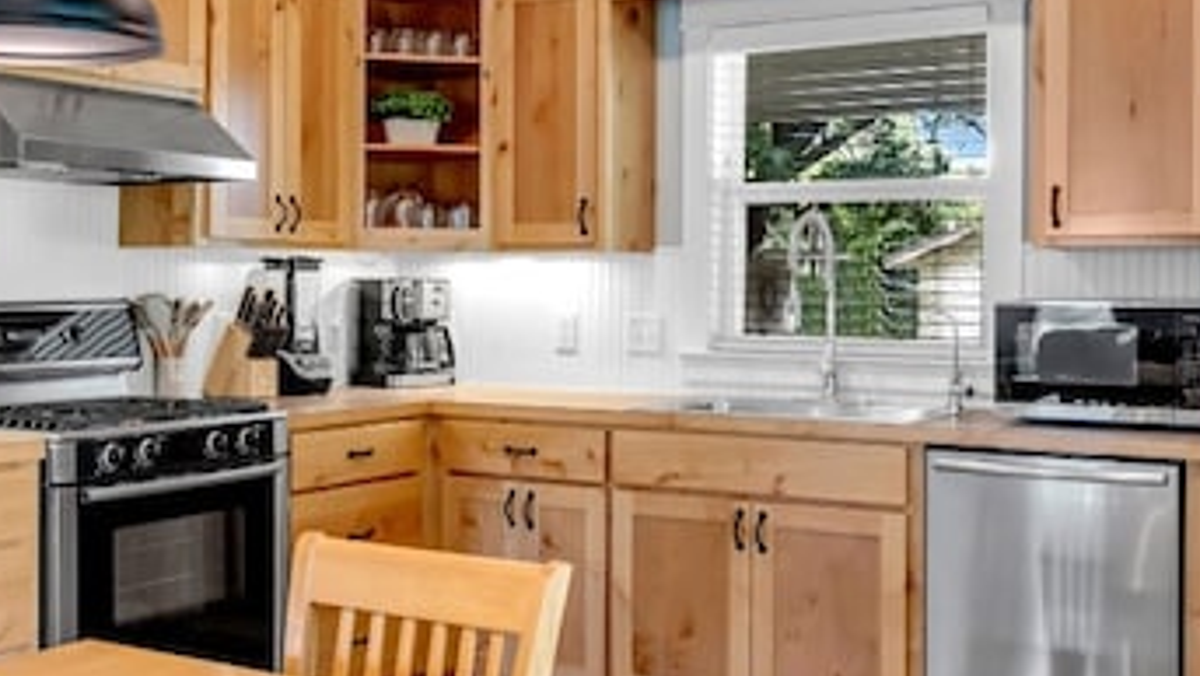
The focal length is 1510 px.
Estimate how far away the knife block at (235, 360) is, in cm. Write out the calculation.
Edge pixels: (239, 320), (239, 398)
Physical size ~ 23.4 cm
Size in the image = 398 - 320 = 78 px
Depth = focal length * physical size / size in the image = 1510 * 23.4 / 78 = 453.0 cm
